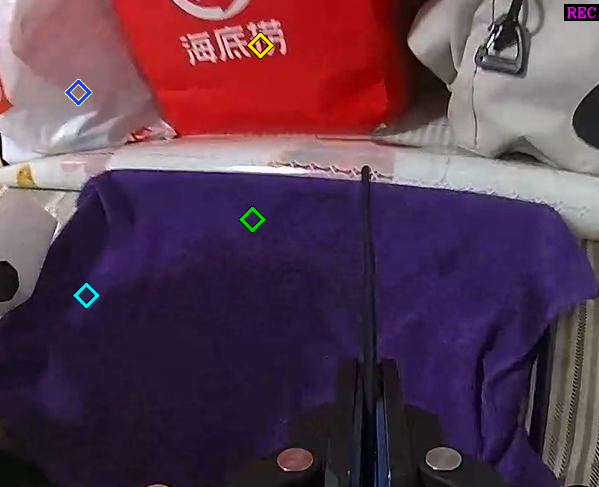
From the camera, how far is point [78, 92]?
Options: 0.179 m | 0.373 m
0.373 m
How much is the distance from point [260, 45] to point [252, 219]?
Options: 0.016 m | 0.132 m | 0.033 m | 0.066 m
0.132 m
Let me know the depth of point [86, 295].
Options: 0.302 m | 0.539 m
0.302 m
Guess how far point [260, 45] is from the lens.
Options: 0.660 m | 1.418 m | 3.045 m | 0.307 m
0.307 m
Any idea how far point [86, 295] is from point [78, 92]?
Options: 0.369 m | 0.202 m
0.202 m
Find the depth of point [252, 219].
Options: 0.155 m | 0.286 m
0.286 m
